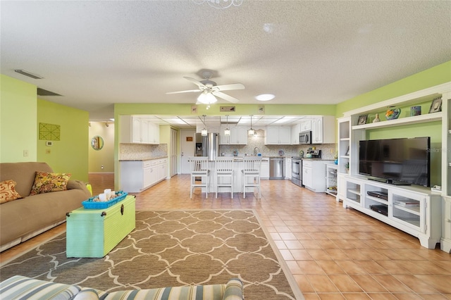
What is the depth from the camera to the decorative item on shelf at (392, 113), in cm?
311.5
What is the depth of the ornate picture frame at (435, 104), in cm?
247.5
